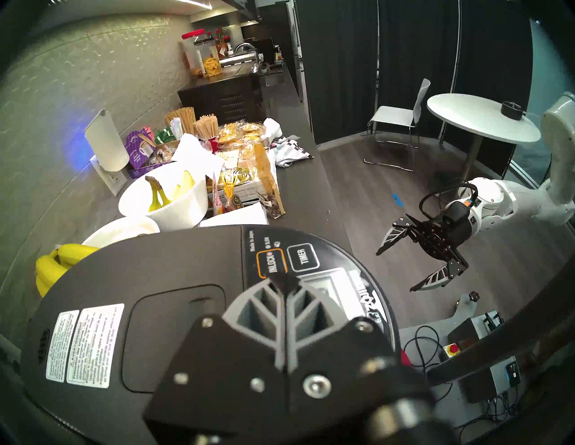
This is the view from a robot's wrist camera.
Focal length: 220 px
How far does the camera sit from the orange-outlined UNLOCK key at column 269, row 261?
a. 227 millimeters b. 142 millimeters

b

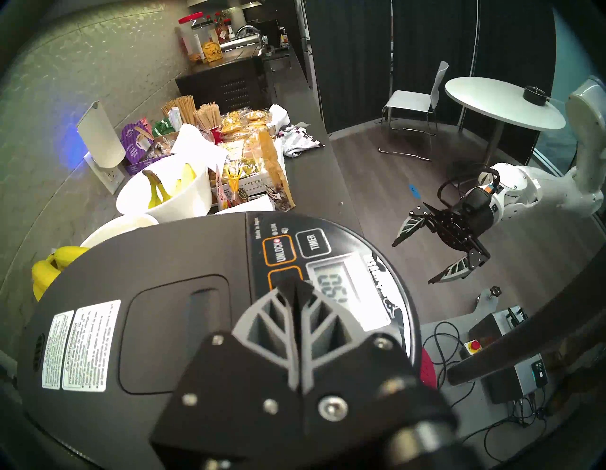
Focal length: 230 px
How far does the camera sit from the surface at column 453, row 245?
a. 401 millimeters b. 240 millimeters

a

